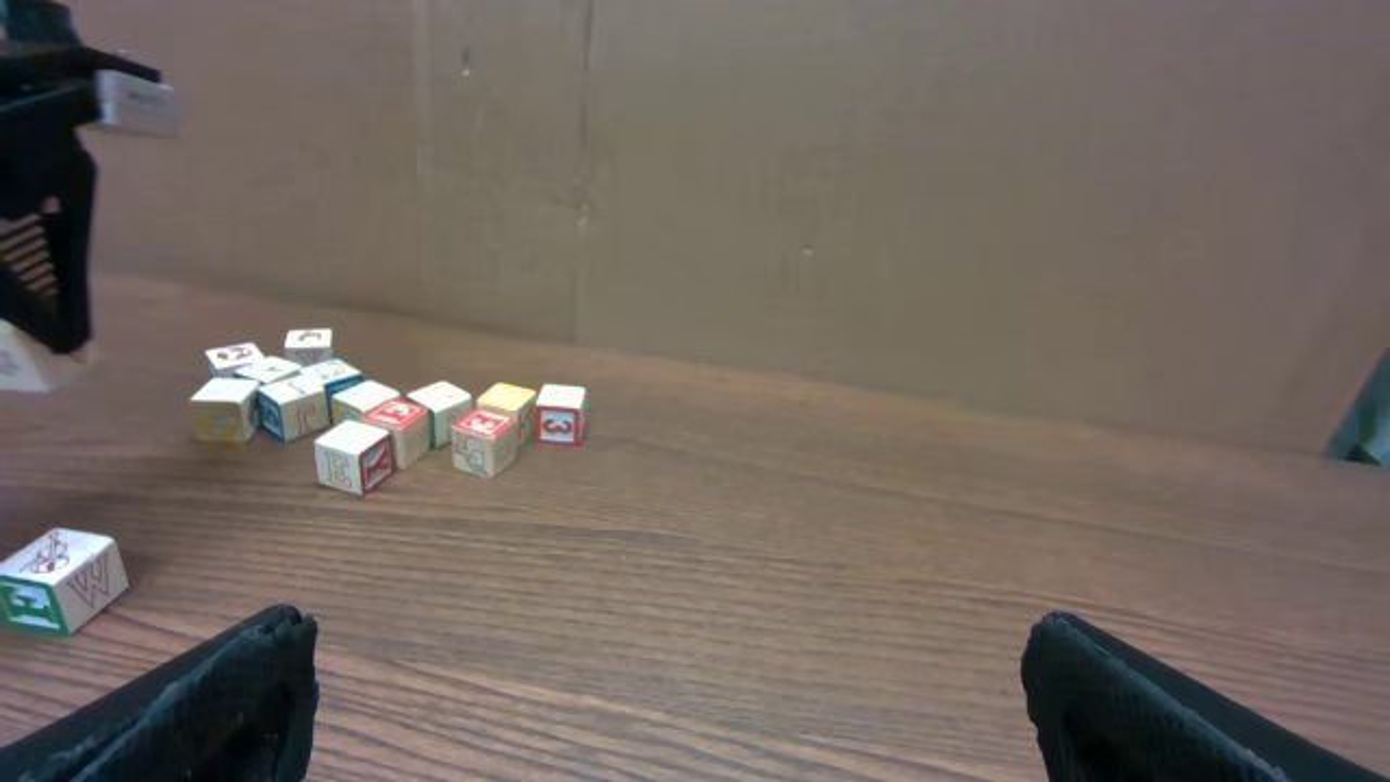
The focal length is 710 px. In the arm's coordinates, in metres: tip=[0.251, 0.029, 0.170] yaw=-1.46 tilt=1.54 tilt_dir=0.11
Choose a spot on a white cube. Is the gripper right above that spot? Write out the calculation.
White cube: pixel (66, 574)
Going straight down, the gripper lands: below the image
Gap right in the image ≈ -0.245 m
Gap up in the image ≈ 0.154 m
Image right, in the arm's axes = (cos(yaw), sin(yaw)) = (cos(-1.46), sin(-1.46)) = (0.111, -0.994)
Image up, in the arm's axes = (-sin(yaw), cos(yaw)) = (0.994, 0.111)
Move = gap right * image right + gap up * image up = -0.245 * (0.111, -0.994) + 0.154 * (0.994, 0.111) = (0.126, 0.261) m
Target = tip + move = (0.251, 0.029) + (0.126, 0.261) = (0.377, 0.290) m
Length of the move = sqrt(0.126^2 + 0.261^2) = 0.290 m
Lined up (within 0.02 m)? 0.290 >= 0.02, so no
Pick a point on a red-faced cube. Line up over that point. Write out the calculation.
Red-faced cube: pixel (561, 400)
Going straight down, the gripper lands: below the image
Gap right in the image ≈ -0.072 m
Gap up in the image ≈ 0.349 m
Image right, in the arm's axes = (cos(yaw), sin(yaw)) = (cos(-1.46), sin(-1.46)) = (0.111, -0.994)
Image up, in the arm's axes = (-sin(yaw), cos(yaw)) = (0.994, 0.111)
Move = gap right * image right + gap up * image up = -0.072 * (0.111, -0.994) + 0.349 * (0.994, 0.111) = (0.339, 0.110) m
Target = tip + move = (0.251, 0.029) + (0.339, 0.110) = (0.590, 0.139) m
Length of the move = sqrt(0.339^2 + 0.110^2) = 0.356 m
Already lined up (within 0.02 m)? 0.356 >= 0.02, so no
